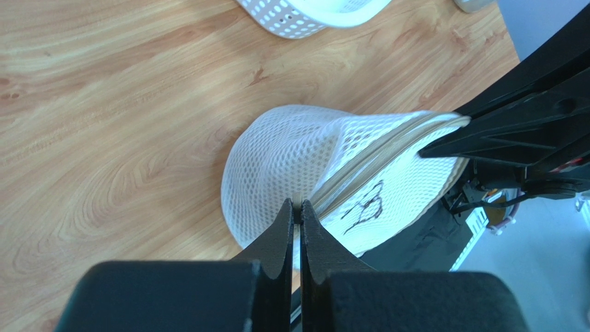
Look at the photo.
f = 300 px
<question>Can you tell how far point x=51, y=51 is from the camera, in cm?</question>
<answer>22.5 centimeters</answer>
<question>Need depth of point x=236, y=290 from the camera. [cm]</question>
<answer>3.2 centimeters</answer>
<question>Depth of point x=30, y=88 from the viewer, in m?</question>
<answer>0.217 meters</answer>
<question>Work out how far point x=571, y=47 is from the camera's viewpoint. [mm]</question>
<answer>155 millimeters</answer>
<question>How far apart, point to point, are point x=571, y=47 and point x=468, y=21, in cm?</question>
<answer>40.7 centimeters</answer>
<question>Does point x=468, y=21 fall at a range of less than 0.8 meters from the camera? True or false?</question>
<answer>true</answer>
